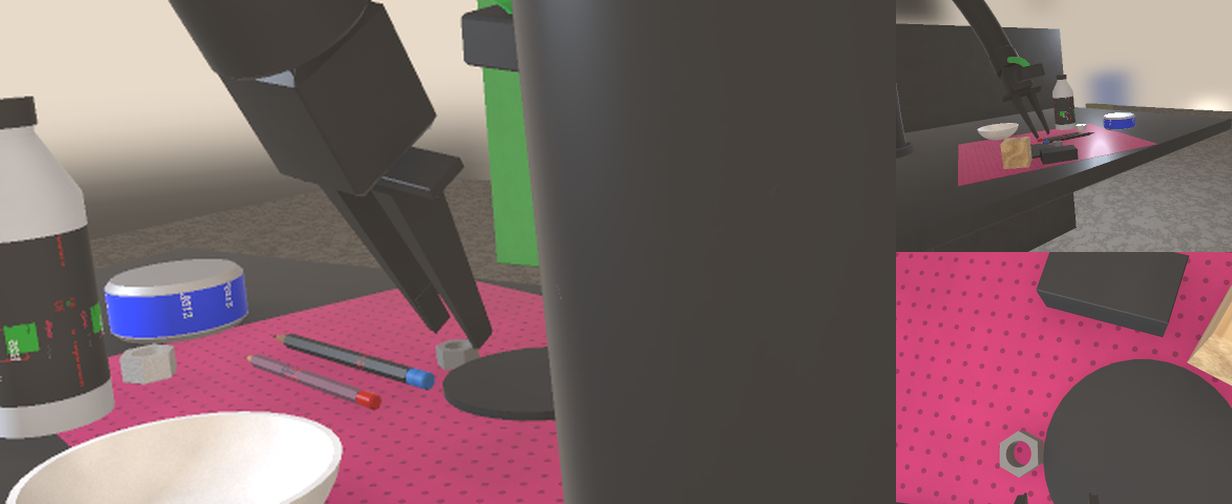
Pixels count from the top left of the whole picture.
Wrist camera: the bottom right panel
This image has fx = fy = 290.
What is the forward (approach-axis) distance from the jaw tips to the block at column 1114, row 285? Around 0.054 meters to go.
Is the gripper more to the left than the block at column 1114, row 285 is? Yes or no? Yes.
